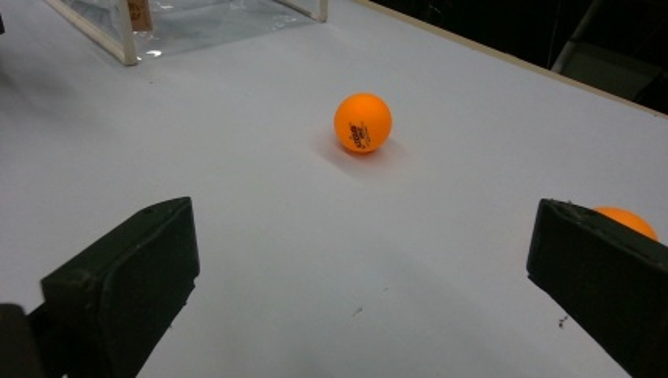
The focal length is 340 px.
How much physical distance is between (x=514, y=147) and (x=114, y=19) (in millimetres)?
354

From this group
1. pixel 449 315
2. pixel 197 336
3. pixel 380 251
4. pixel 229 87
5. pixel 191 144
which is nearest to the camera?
pixel 197 336

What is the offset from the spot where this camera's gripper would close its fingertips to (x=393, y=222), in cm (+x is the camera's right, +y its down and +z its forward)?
(2.7, 1.4, 9.3)

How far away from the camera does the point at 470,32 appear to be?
1.749 m

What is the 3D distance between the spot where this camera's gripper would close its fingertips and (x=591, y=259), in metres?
0.062

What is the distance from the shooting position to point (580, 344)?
0.536ft

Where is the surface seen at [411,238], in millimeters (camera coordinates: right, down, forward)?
(45, 29, 198)

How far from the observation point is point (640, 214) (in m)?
0.238

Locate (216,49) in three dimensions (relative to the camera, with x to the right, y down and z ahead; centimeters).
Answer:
(-11.8, -14.0, 34.4)

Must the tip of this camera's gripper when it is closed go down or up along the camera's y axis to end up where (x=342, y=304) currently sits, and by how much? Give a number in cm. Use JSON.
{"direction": "down", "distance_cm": 4.9}

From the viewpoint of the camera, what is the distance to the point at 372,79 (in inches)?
13.27

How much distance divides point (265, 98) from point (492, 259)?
210 millimetres

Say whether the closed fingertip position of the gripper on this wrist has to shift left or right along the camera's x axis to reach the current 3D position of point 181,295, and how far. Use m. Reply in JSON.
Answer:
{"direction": "left", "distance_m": 0.042}

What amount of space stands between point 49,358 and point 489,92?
38.2 centimetres

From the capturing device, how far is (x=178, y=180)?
208 mm

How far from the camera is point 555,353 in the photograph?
0.158 m

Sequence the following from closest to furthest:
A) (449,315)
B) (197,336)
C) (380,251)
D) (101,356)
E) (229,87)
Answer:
(101,356)
(197,336)
(449,315)
(380,251)
(229,87)

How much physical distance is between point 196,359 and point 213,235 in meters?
0.064

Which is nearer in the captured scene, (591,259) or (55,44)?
(591,259)

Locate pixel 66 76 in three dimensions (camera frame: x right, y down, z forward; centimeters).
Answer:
(-21.6, -9.1, 27.5)

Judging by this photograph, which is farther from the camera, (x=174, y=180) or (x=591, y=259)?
(x=174, y=180)

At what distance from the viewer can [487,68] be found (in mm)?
396

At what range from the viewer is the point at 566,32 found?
141.6 cm

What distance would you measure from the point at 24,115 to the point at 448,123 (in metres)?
0.318

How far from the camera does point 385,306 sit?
0.543 ft

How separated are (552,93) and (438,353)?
33.6cm

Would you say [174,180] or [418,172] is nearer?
[174,180]
